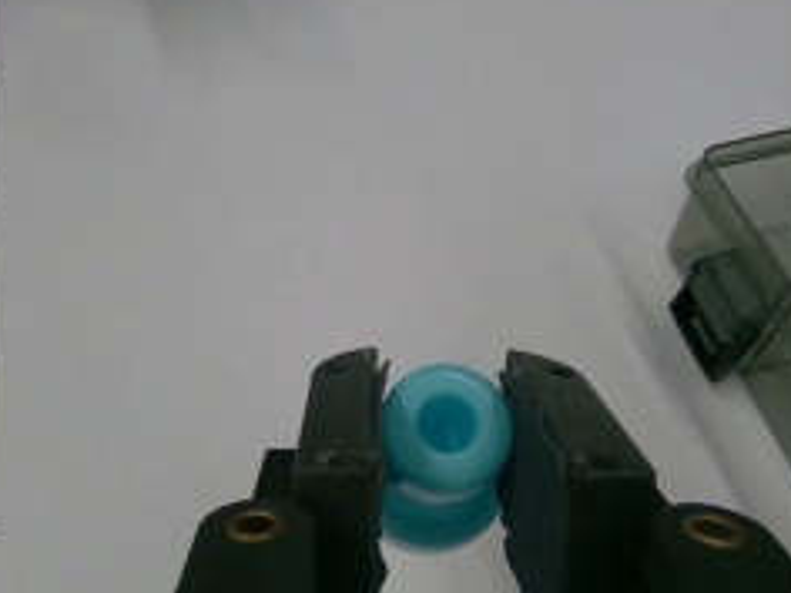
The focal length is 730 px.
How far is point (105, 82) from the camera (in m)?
0.297
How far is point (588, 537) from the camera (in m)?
0.074
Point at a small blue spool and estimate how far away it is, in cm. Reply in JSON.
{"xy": [444, 407], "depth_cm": 9.6}
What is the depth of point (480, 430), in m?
0.093
